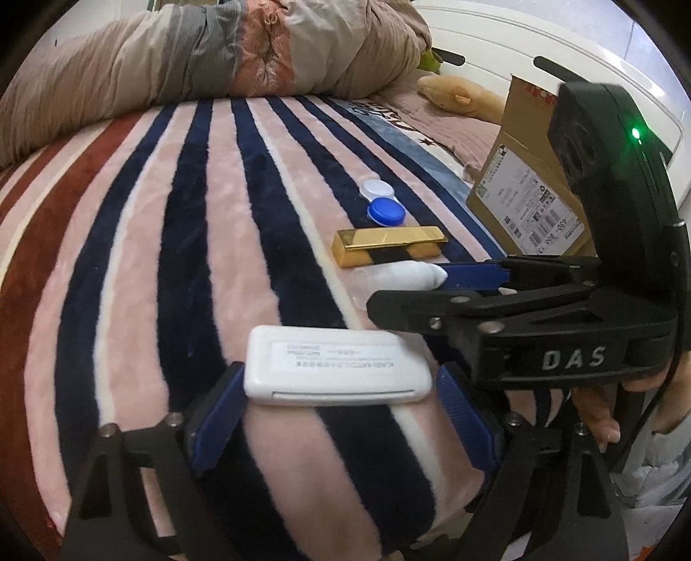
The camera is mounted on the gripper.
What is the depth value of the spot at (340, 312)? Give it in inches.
5.7 inches.
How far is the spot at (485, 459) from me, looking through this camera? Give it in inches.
2.4 inches.
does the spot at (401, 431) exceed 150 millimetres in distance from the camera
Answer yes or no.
No.
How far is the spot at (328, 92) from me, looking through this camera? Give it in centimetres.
50.8 centimetres.
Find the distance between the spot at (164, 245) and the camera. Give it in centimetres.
13.7 centimetres.
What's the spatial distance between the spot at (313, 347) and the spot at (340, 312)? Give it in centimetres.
3.6 centimetres.
